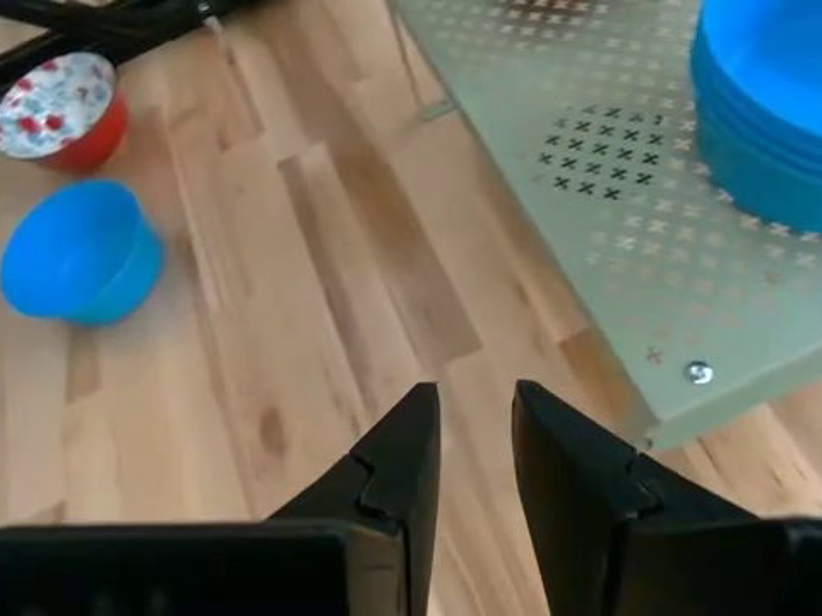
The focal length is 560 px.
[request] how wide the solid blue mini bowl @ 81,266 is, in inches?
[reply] roughly 4.6 inches
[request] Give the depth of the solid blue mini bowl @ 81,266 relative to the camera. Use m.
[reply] It's roughly 0.469 meters from the lens.
